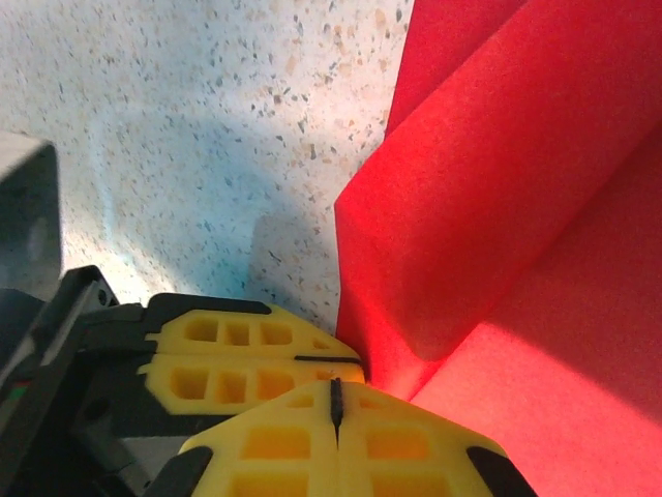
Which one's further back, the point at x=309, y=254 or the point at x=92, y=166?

The point at x=92, y=166 is the more distant one.

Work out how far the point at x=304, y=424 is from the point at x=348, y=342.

About 2.6 inches.

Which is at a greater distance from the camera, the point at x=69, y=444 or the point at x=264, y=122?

The point at x=264, y=122, I'd say.

